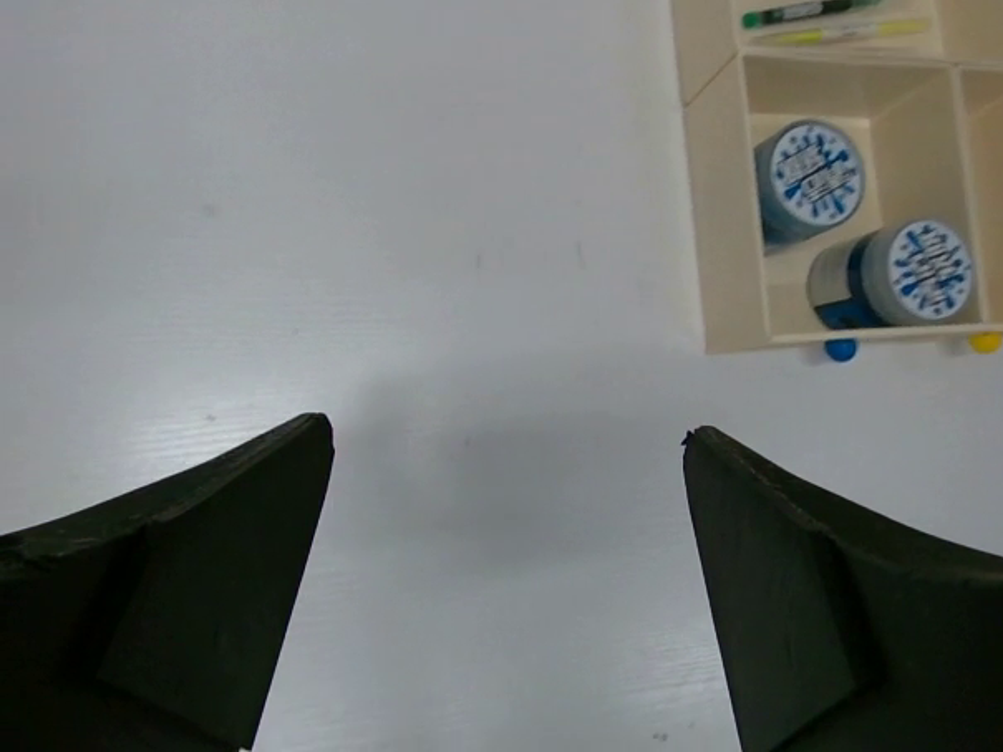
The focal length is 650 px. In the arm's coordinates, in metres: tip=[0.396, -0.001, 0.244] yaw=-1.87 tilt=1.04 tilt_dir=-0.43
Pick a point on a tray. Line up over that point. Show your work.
Tray: pixel (717, 206)
Where the gripper would land: (431, 445)
Offset right in the image ~ 0.165 m
Offset up in the image ~ 0.145 m
Image right, in the arm's axes = (cos(yaw), sin(yaw)) = (cos(-1.87), sin(-1.87)) = (-0.295, -0.956)
Image up, in the arm's axes = (-sin(yaw), cos(yaw)) = (0.956, -0.295)
Move = offset right * image right + offset up * image up = 0.165 * (-0.295, -0.956) + 0.145 * (0.956, -0.295) = (0.090, -0.201) m
New position = tip + move = (0.396, -0.001) + (0.090, -0.201) = (0.486, -0.202) m
Length of the move = sqrt(0.090**2 + (-0.201)**2) = 0.220 m
Already lined up (within 0.02 m)? 0.220 >= 0.02, so no
